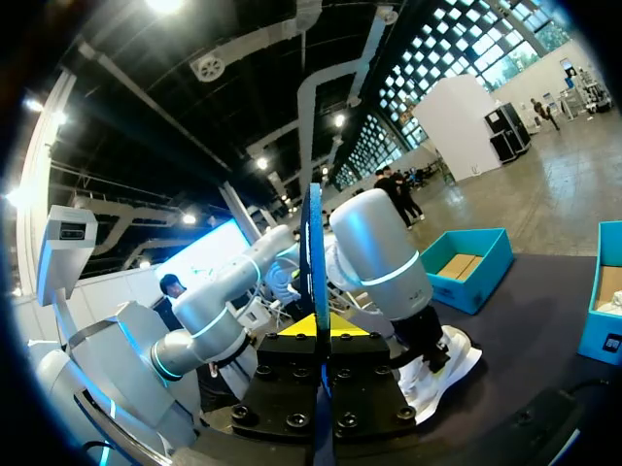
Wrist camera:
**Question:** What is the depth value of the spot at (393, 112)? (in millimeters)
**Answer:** 5993

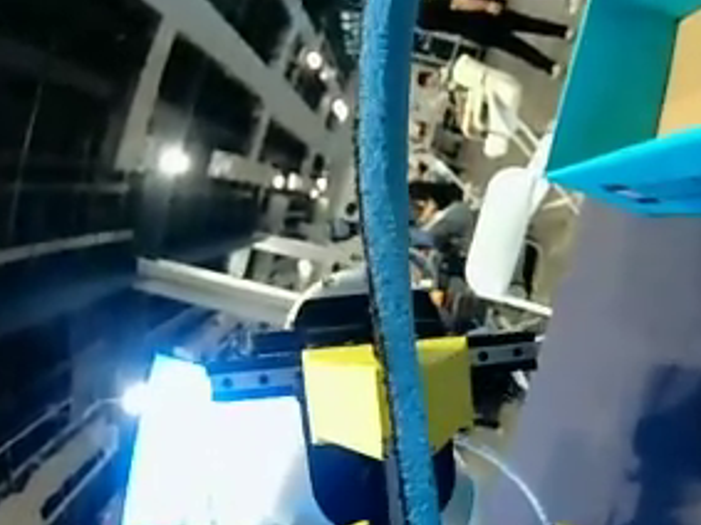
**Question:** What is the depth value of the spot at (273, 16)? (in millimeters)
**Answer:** 7310

